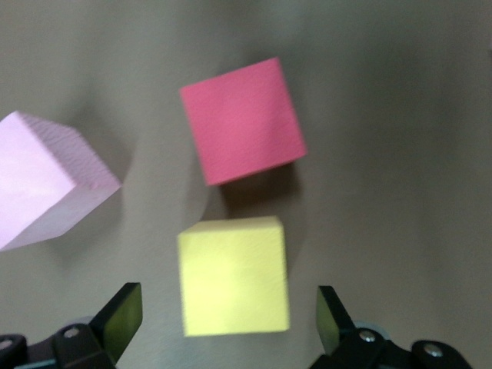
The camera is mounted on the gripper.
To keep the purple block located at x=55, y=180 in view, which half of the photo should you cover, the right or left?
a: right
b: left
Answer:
a: right
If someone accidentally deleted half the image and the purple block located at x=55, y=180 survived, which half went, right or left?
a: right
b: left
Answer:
a: right
